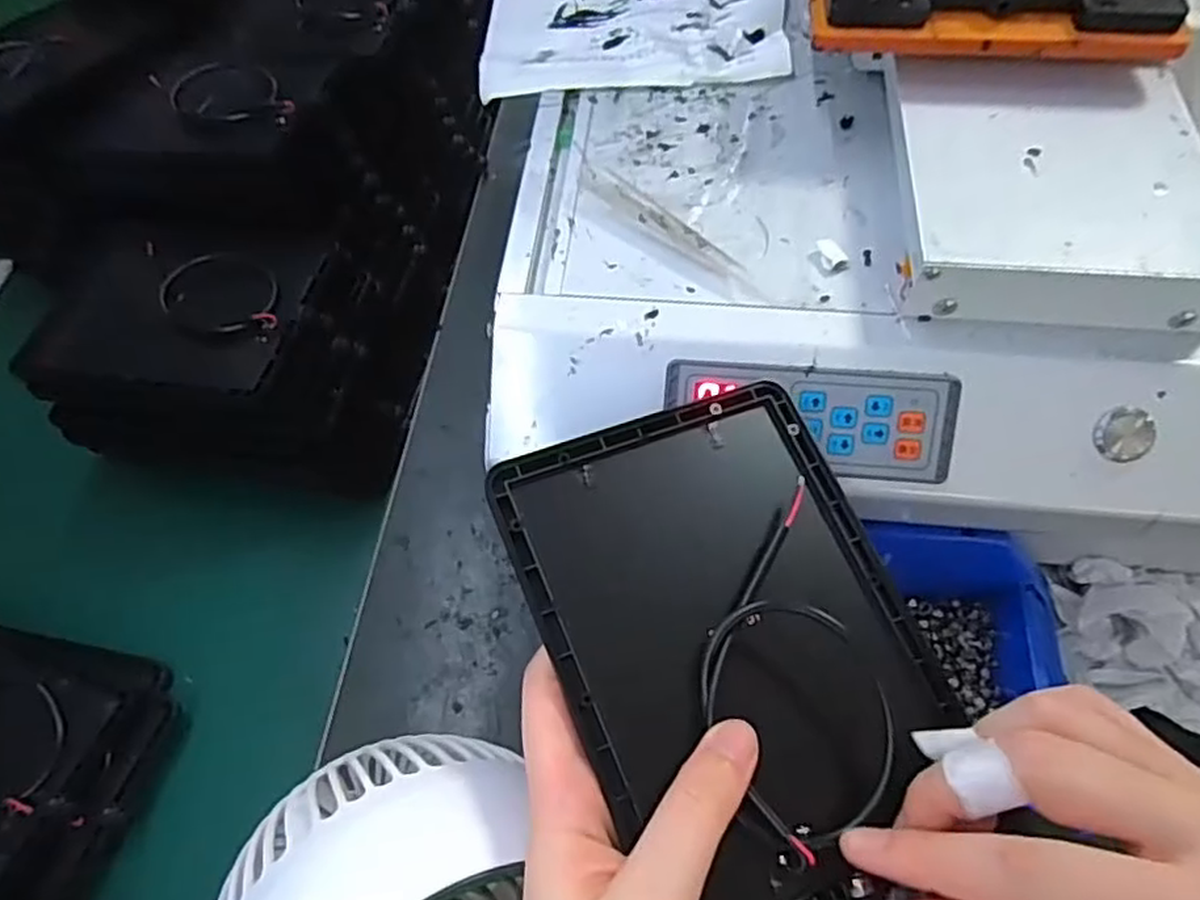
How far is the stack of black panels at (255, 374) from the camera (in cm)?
46.4
